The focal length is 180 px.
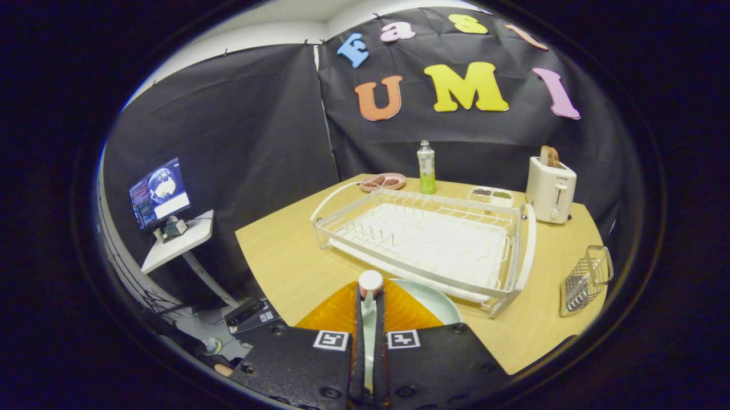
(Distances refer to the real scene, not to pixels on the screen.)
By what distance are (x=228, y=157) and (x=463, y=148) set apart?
1140 mm

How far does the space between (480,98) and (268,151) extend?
1.091 m

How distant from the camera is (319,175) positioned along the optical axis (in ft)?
3.682

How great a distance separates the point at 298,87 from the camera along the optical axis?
83.6 centimetres

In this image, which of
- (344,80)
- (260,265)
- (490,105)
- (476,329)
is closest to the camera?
(476,329)

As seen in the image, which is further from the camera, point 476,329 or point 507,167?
point 507,167

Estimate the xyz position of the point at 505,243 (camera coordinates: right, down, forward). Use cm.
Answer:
(30.5, 8.7, 32.4)

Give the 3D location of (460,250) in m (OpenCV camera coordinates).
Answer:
(0.188, 0.098, 0.342)

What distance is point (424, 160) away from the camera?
59.9 centimetres

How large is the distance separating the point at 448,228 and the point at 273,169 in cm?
92.2

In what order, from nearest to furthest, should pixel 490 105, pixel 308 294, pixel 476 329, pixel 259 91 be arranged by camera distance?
pixel 476 329 → pixel 308 294 → pixel 490 105 → pixel 259 91

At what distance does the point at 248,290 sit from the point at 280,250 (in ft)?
2.830

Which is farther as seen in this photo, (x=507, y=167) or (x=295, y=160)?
(x=295, y=160)

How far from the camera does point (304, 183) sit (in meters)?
1.059

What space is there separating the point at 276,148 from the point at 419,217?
2.846 ft

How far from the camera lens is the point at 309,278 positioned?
0.331 m

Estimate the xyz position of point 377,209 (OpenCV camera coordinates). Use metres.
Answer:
(0.022, 0.000, 0.575)

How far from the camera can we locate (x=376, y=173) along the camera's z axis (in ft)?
3.498

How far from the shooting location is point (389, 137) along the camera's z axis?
90.9 centimetres

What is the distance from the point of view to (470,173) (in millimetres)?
732

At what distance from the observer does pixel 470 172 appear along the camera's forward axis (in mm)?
730

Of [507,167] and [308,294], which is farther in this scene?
[507,167]

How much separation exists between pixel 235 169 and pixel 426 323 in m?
1.027
